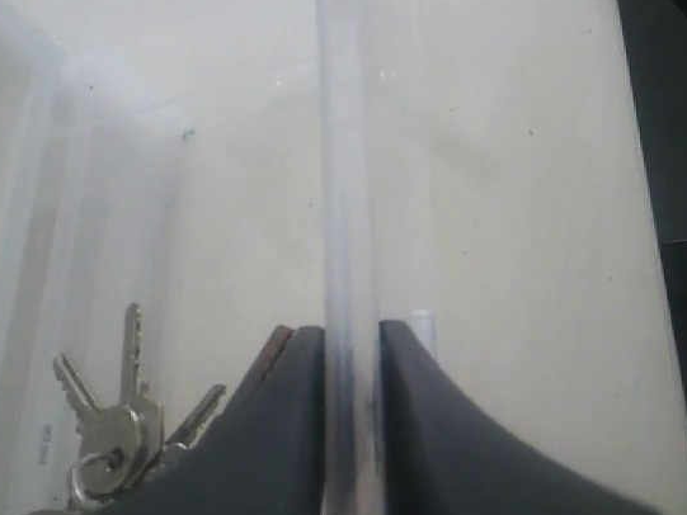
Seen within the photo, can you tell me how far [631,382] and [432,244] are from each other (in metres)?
0.093

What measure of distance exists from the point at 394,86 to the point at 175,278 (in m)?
0.146

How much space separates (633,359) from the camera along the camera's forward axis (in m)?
0.224

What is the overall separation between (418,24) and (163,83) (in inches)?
6.16

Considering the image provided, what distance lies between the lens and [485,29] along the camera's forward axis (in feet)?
0.978

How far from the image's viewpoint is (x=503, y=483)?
61 millimetres

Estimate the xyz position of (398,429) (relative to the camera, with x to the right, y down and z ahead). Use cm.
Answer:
(0.7, 2.2, 8.2)

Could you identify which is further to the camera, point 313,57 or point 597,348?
point 313,57

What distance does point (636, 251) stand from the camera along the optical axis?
0.776 feet

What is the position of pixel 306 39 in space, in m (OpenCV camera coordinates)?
(-0.020, -0.120, 0.341)

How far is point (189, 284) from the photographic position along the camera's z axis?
0.313m

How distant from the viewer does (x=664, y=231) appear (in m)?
0.245

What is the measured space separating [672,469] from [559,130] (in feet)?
0.449

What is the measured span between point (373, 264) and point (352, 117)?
0.081 meters

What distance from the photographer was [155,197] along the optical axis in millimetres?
336

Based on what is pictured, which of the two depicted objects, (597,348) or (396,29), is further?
(396,29)

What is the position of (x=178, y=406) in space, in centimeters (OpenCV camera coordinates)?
(-7.5, 6.8, 28.9)

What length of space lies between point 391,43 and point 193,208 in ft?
0.441

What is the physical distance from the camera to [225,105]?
34.6cm

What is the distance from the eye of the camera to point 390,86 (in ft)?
1.013
